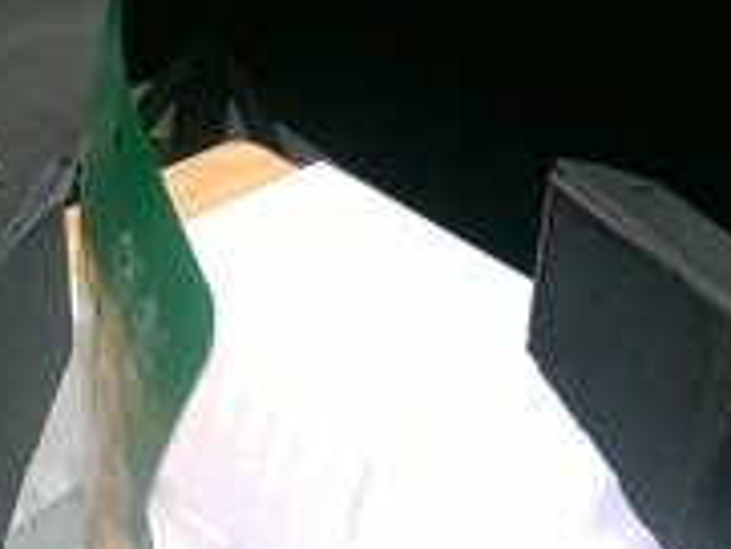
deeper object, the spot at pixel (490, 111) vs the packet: The spot at pixel (490, 111).
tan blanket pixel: Not in this picture.
